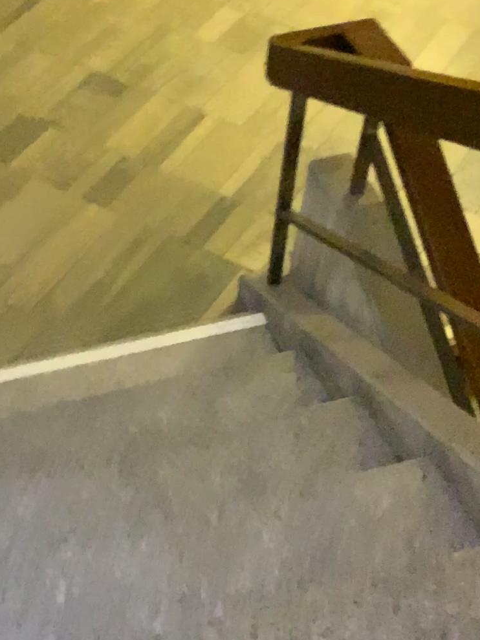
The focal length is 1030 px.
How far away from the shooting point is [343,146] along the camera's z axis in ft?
12.3

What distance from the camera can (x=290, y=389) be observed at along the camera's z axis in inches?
111

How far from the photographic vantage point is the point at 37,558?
2.20 meters

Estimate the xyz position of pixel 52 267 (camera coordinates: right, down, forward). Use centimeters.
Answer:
(-66, -18, 359)

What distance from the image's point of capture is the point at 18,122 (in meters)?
4.16

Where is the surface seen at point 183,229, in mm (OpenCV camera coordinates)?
(-207, -331, 3765)

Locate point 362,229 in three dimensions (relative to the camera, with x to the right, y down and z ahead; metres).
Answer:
(0.37, -0.27, 3.17)

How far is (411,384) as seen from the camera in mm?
2598

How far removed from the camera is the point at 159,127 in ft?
13.8

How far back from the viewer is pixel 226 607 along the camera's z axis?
1.99m

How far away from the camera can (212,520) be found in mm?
2287

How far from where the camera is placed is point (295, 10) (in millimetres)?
4862
